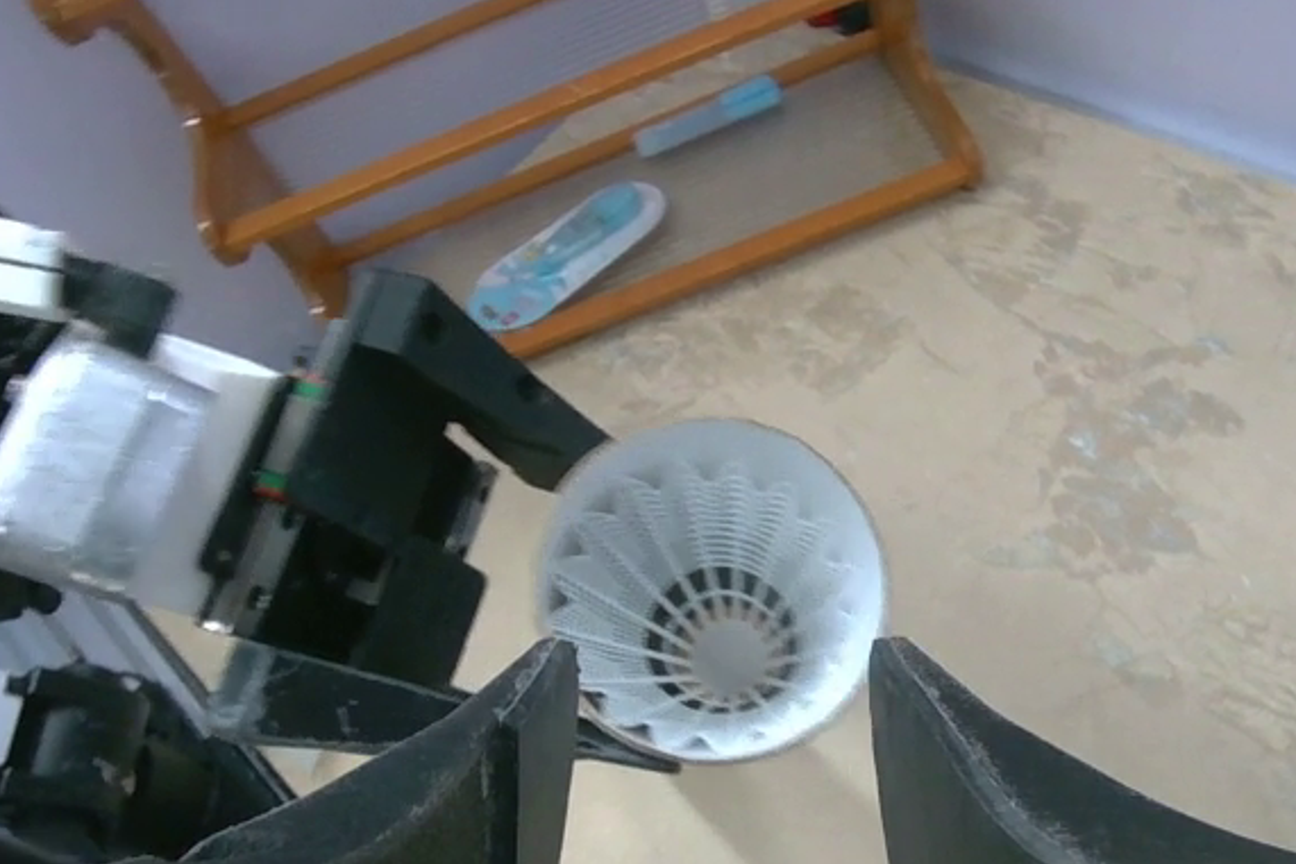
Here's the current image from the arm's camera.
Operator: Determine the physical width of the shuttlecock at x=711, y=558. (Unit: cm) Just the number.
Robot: 6.4
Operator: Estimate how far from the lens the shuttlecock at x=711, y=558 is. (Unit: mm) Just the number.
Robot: 189
